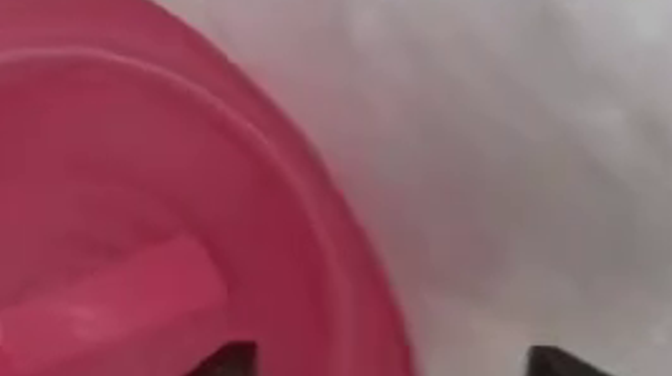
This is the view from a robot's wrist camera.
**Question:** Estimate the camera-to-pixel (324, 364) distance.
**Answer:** It's about 5.6 inches away.

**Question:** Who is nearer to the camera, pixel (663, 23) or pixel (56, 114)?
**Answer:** I'd say pixel (663, 23).

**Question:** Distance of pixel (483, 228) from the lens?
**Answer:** I'd say 5.0 inches.

